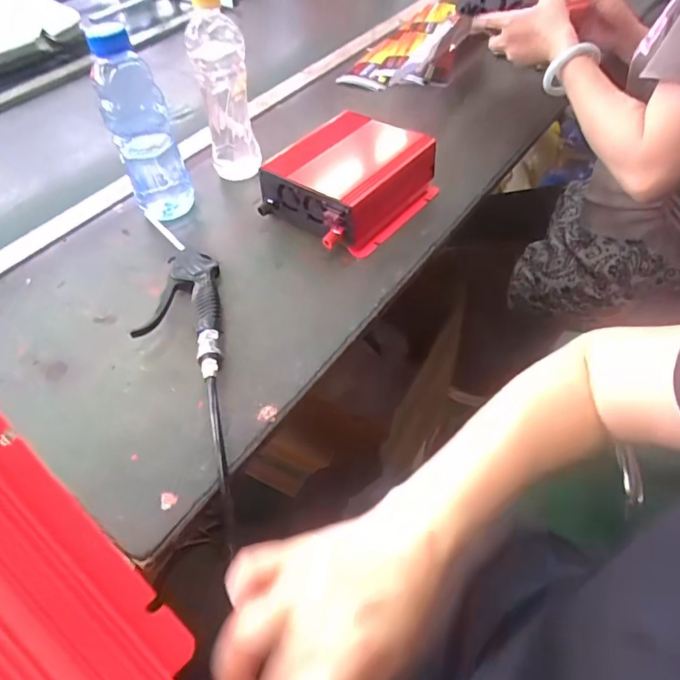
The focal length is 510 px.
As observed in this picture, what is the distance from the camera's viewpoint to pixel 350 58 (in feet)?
2.89

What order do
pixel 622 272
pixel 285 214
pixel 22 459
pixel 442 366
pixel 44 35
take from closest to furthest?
pixel 22 459, pixel 285 214, pixel 622 272, pixel 44 35, pixel 442 366

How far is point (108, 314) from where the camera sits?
1.736 feet

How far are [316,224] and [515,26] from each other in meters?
0.37

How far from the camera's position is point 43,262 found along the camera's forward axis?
59.8 centimetres

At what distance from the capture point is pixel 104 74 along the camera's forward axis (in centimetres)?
51.9

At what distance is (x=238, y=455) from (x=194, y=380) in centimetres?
9.1

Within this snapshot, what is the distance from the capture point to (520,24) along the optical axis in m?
0.65

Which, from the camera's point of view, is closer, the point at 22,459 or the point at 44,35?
the point at 22,459

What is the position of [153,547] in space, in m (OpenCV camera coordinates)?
(-0.140, 0.155, 0.380)

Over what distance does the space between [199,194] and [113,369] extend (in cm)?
28.9

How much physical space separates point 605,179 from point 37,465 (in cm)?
75.7

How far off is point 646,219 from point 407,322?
53.0 cm

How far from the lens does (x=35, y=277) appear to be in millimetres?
579

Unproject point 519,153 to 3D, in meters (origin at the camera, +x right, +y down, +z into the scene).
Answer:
(0.245, -0.254, 0.691)

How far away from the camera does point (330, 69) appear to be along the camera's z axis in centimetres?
87.3

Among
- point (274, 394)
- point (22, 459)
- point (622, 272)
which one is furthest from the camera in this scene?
point (622, 272)

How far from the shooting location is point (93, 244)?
61.8 cm

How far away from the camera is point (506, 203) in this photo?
0.94 m

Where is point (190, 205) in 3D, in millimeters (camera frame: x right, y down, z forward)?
(-196, -175, 661)

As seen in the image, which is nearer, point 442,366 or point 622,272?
point 622,272

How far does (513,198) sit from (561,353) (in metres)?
0.63

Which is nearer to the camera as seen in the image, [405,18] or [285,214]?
[285,214]
